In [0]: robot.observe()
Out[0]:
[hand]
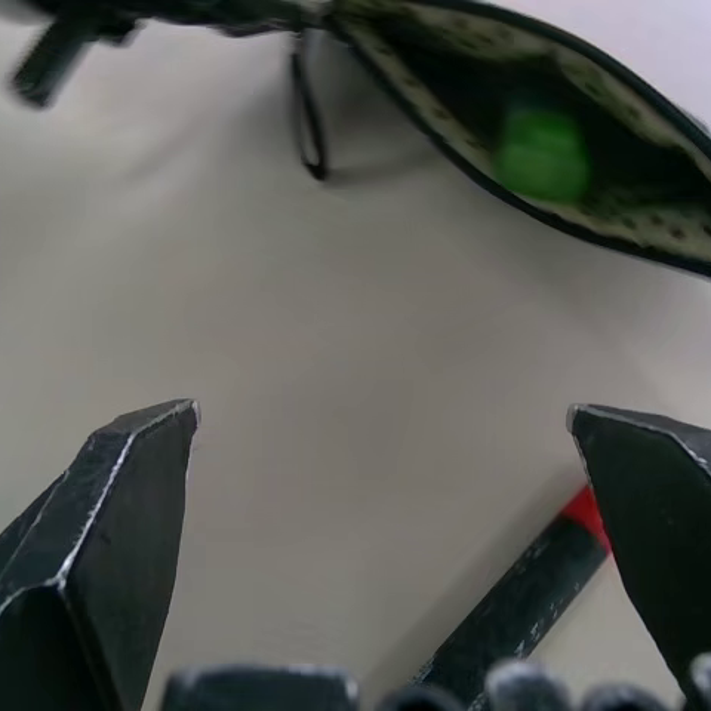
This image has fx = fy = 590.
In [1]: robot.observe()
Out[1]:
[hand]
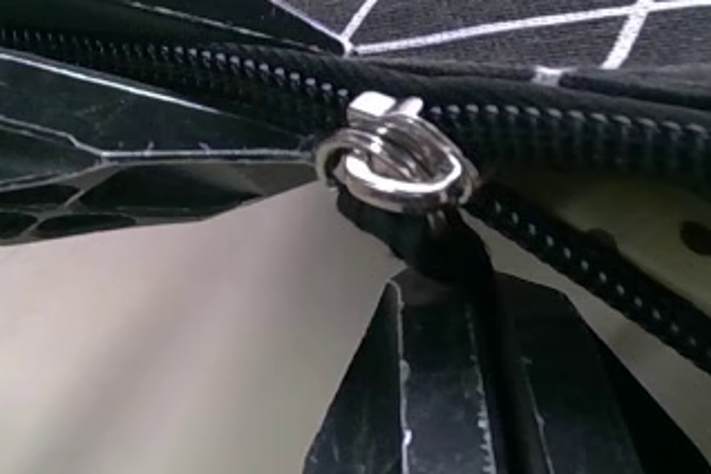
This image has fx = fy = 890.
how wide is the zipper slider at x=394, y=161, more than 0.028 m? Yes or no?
No
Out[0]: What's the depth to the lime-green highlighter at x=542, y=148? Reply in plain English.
Relative to the camera, the lime-green highlighter at x=542, y=148 sits at a depth of 0.200 m.
